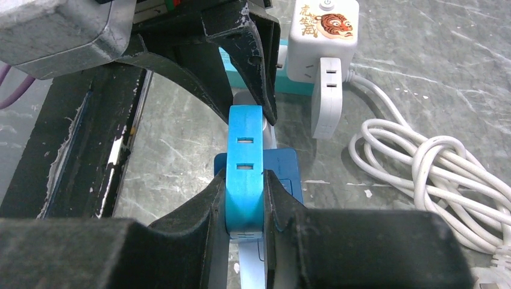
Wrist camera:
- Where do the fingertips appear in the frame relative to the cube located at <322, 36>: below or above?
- Below
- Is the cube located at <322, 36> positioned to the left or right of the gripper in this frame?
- Right
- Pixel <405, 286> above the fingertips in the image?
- No
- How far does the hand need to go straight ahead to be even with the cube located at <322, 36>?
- 0.12 metres
